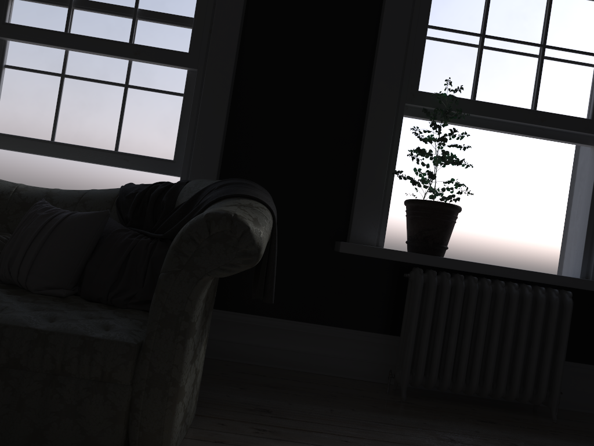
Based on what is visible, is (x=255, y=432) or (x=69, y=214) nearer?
(x=255, y=432)

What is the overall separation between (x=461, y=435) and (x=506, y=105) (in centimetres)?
216

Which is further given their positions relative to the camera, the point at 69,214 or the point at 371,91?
the point at 371,91

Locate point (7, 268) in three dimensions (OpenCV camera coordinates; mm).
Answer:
(-1366, 166, 2424)

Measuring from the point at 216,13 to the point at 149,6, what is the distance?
18.2 inches

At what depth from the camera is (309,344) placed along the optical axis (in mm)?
3520

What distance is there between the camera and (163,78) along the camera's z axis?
349 centimetres

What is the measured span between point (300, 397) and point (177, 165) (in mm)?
1706

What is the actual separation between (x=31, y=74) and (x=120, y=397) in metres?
2.58

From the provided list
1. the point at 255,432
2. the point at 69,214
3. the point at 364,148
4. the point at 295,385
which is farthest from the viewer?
the point at 364,148

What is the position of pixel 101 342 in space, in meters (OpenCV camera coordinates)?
(-0.71, 0.39, 1.85)

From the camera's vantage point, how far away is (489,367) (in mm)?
3204

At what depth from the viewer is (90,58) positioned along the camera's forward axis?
3.47 metres

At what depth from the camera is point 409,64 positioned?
3.47m

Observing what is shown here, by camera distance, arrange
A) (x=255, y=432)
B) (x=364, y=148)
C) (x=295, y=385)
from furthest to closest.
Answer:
(x=364, y=148) → (x=295, y=385) → (x=255, y=432)

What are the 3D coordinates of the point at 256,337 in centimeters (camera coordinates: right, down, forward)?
(-27, 71, 351)

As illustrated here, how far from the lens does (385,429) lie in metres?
2.60

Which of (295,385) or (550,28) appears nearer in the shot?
(295,385)

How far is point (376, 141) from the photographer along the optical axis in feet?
11.3

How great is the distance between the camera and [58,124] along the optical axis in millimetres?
3462

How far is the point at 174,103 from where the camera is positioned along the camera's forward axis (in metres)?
3.49

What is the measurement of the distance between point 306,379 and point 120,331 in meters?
1.67

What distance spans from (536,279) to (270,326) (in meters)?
1.77
